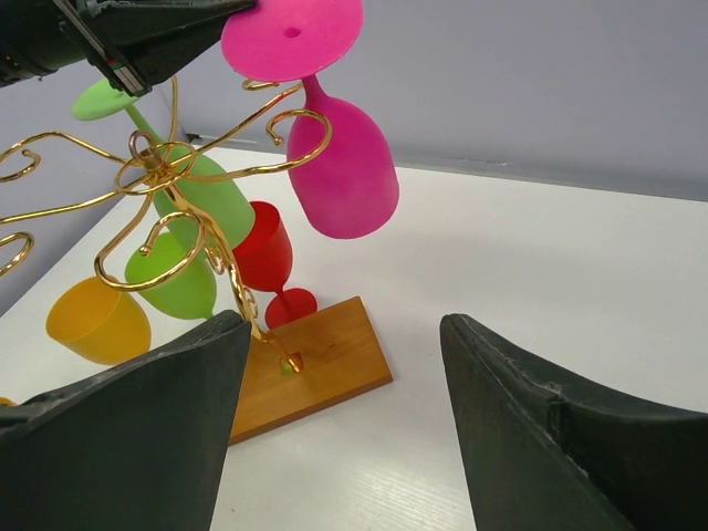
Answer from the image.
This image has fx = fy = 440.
What's the range from the camera to point (540, 208) (centimetres)?
61.4 centimeters

Calculate the distance from point (381, 293) to the rack @ (155, 172). I need it in centimetres.
35.4 centimeters

From point (540, 208), how far is point (357, 398) (centimetres)?
37.0 centimeters

Looking at this photo, what's the depth of the rack @ (155, 172) (centimetres)?
28.6 centimeters

Need the closer of point (522, 215) and point (357, 398) to the camera.
point (357, 398)

Estimate the camera's range to point (381, 293). I need it in centimetres.
57.9 centimeters

